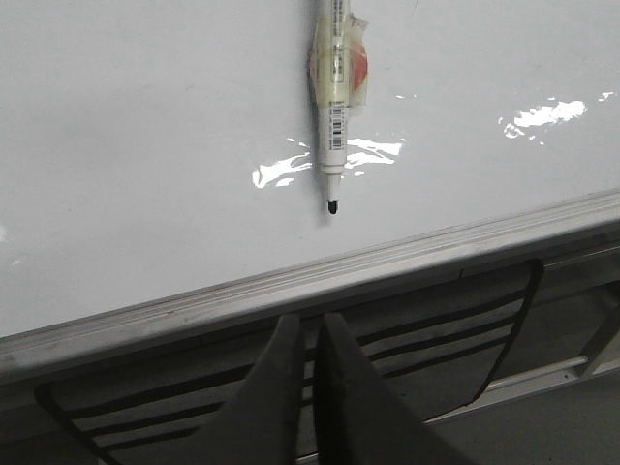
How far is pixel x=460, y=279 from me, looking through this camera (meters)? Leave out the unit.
0.383

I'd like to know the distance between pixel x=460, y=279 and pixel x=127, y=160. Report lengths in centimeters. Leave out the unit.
26.7

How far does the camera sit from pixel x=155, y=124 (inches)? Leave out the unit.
9.5

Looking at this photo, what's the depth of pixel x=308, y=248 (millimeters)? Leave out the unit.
265

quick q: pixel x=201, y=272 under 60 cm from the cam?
Yep.

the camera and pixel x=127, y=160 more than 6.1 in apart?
Yep.

